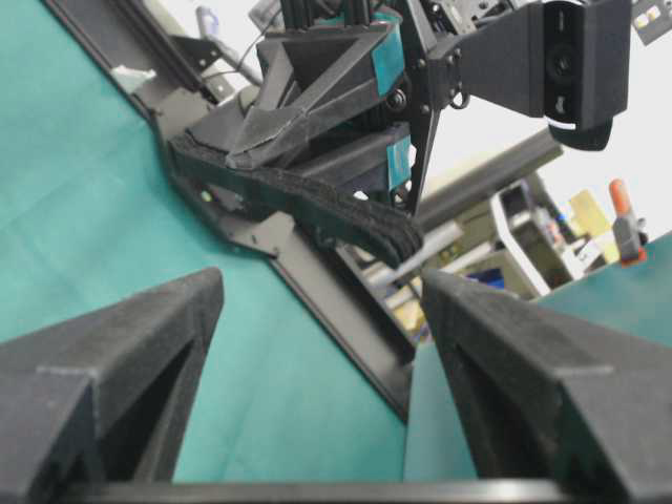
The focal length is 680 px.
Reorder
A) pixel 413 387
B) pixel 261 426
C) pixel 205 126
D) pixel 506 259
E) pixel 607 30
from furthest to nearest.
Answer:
pixel 506 259, pixel 413 387, pixel 205 126, pixel 261 426, pixel 607 30

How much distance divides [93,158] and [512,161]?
2.262 m

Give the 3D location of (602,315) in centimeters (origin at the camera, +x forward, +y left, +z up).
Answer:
(77.5, -30.5, -6.1)

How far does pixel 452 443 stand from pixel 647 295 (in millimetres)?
276

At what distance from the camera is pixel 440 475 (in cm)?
70.3

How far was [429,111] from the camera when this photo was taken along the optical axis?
0.295 metres

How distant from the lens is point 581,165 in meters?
2.836

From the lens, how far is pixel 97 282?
1.600ft

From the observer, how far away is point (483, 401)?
0.398 feet

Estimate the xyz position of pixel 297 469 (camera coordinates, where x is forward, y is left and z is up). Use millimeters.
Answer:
(578, 30, -176)

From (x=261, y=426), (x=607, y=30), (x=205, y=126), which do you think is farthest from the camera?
(x=205, y=126)

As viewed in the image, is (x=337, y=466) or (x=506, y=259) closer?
(x=337, y=466)

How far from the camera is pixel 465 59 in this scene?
1.037 feet

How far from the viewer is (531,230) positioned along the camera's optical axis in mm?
2509

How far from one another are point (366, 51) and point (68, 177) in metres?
0.344

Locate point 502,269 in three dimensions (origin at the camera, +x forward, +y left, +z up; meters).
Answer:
(2.680, -0.663, -0.029)

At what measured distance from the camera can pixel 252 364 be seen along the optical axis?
1.971ft

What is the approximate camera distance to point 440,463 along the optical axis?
71.6 cm

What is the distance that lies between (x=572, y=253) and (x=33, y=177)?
8.287 ft

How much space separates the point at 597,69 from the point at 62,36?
1.636ft

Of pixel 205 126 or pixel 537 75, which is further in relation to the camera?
pixel 205 126

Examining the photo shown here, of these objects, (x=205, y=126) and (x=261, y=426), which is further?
(x=205, y=126)

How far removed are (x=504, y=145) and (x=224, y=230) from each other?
224.4 centimetres
